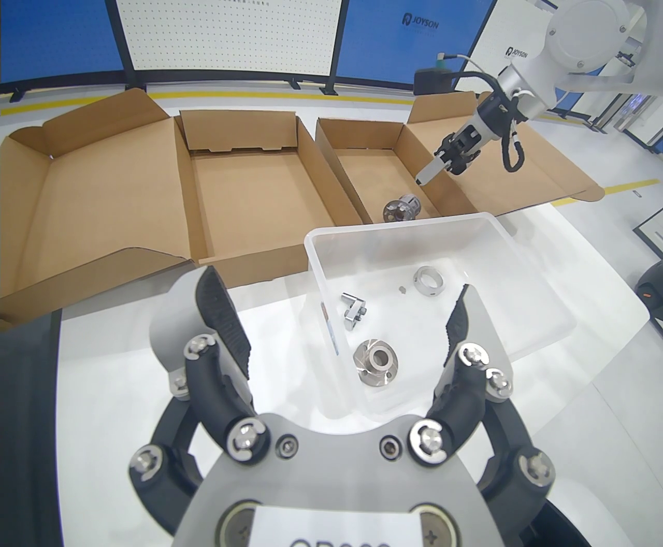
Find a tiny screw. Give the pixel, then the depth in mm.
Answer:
(401, 289), 382 mm

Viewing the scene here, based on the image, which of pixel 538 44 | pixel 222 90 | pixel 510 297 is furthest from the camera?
pixel 538 44

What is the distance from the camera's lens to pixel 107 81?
4.690ft

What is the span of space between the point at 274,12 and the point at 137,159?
71.30 inches

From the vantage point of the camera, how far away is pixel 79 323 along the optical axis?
0.911 feet

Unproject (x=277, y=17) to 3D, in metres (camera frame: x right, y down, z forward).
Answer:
(-0.323, -1.615, 1.448)

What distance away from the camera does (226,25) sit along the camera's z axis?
4.637ft

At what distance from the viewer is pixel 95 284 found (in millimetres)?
239

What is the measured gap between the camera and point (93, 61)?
4.309 ft

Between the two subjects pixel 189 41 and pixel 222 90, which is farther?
pixel 222 90

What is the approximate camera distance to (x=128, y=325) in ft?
0.944

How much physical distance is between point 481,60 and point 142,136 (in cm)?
283.4

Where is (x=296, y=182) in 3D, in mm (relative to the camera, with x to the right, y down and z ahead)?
(-61, -175, 466)

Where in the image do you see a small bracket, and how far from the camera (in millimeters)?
(352,311), 333 millimeters

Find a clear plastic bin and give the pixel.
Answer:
[399,228]

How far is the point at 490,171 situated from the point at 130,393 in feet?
2.177

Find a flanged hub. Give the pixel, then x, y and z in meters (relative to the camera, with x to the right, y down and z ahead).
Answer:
[375,360], at (0.058, 0.105, 0.305)

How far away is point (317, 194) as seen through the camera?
1.497ft

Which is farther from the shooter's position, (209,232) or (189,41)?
(189,41)

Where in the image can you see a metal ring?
[427,280]

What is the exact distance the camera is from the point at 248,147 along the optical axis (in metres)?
0.490

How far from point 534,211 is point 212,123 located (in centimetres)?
73.6
